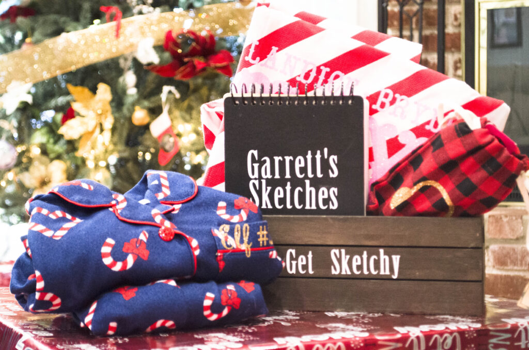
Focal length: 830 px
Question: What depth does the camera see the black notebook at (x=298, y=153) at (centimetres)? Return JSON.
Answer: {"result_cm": 91.0}

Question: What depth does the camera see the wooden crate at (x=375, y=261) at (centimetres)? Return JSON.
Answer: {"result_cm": 87.5}

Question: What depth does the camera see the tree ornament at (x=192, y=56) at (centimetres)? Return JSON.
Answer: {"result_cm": 185.2}

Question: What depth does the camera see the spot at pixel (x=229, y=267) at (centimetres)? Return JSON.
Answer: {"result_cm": 81.5}

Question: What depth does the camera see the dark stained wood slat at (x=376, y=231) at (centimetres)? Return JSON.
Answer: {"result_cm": 87.5}

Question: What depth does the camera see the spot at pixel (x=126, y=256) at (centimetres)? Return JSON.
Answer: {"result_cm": 76.7}

